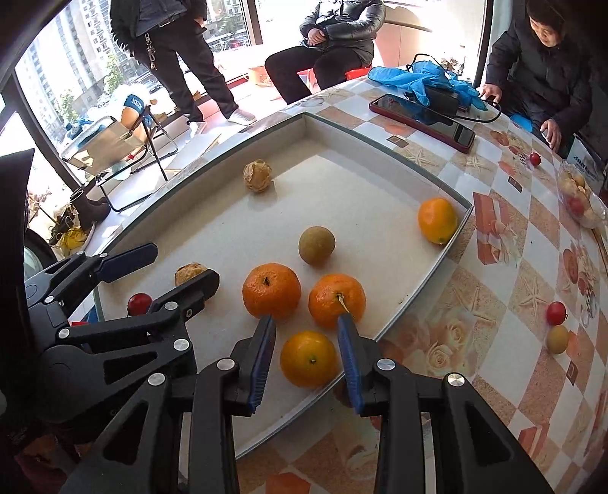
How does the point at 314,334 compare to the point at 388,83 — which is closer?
the point at 314,334

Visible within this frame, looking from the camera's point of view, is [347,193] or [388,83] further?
[388,83]

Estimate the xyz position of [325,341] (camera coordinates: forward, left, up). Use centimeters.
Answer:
(12.2, -1.0, -4.4)

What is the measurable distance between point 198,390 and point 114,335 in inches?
2.24

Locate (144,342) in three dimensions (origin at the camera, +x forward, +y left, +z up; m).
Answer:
(0.087, 0.078, -0.040)

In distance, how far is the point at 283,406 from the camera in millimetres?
129

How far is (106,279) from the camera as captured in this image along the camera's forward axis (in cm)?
12.4

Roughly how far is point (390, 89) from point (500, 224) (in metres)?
0.32

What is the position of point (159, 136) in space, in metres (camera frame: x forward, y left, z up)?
(1.111, 0.925, 0.779)

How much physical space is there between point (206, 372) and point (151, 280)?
15.3 cm

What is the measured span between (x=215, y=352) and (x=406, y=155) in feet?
0.89

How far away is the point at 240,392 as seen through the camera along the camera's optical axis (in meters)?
0.07

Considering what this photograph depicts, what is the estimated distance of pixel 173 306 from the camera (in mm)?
101

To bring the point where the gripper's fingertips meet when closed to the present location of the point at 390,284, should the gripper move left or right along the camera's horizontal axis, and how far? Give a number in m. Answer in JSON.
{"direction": "right", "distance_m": 0.060}

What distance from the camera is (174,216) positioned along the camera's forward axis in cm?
20.5

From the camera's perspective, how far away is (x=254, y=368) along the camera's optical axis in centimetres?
7.8

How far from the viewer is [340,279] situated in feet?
0.45

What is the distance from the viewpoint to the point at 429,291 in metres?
0.16

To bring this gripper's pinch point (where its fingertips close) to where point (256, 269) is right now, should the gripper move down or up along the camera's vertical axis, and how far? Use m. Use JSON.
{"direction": "up", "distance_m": 0.031}

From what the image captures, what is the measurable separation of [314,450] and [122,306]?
20.3cm

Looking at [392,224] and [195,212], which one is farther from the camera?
[195,212]

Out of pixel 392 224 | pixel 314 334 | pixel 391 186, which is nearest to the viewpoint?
pixel 314 334

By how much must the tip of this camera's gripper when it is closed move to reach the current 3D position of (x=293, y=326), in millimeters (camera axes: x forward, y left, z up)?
(25, 10, -8)

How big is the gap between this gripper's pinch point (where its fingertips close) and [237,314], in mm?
59

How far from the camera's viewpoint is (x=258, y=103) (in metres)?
1.42

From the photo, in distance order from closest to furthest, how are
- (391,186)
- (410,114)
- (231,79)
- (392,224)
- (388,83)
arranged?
1. (392,224)
2. (391,186)
3. (410,114)
4. (388,83)
5. (231,79)

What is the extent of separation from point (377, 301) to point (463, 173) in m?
0.20
